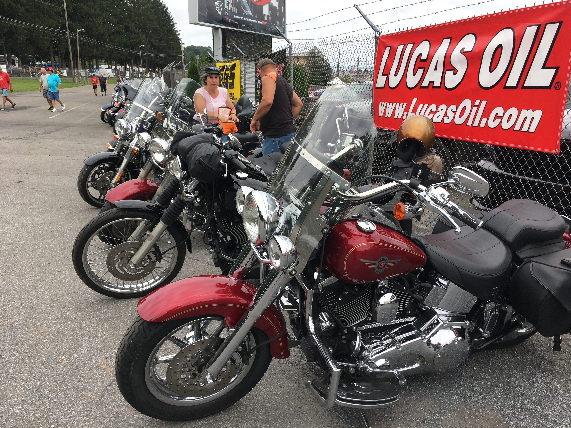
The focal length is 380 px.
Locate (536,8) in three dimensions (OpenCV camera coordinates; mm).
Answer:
(1847, -1515, 2822)

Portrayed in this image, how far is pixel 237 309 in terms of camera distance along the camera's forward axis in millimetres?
1786

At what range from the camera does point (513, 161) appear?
4.12m

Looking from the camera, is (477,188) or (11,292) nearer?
(477,188)

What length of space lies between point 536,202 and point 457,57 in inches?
69.8

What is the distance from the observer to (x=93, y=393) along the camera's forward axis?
2080mm

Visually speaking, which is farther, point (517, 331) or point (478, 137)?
point (478, 137)

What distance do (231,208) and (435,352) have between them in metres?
1.58

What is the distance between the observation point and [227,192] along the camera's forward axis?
2.71m

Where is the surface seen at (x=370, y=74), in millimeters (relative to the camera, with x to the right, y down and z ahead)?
(1027, -1683, 4617)

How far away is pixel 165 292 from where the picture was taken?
5.86 feet

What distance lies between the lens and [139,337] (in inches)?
67.4

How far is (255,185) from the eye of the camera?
262cm

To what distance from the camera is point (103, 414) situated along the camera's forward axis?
6.41 feet

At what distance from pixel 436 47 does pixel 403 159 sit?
194cm

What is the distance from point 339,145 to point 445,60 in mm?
2601

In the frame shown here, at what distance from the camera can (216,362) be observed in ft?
5.81

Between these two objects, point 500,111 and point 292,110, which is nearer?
point 500,111

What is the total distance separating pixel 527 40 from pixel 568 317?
212 centimetres

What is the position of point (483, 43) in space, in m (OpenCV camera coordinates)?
(1.67, -1.43, 3.22)

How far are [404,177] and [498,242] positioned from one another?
25.0 inches

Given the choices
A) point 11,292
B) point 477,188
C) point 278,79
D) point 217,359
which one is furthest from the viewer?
point 278,79

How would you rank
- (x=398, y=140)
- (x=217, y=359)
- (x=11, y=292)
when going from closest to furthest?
(x=217, y=359) < (x=398, y=140) < (x=11, y=292)
